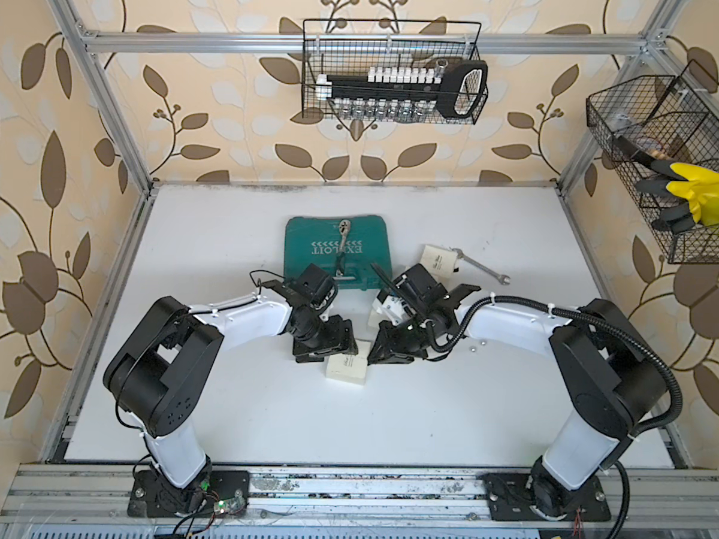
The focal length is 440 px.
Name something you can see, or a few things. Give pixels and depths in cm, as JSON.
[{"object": "aluminium front rail", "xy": [35, 497], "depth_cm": 75.9}, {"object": "silver open-end wrench", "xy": [504, 278], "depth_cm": 102.9}, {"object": "silver wrench on case", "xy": [344, 227], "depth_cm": 104.7}]
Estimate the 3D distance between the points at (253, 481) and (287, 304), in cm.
35.4
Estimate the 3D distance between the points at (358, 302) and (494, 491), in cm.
42.9
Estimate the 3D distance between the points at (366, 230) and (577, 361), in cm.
63.1
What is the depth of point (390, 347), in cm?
78.4
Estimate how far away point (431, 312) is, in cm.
70.2
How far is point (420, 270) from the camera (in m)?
0.767
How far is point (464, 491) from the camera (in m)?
0.759
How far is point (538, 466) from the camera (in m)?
0.661
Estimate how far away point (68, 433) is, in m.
0.830
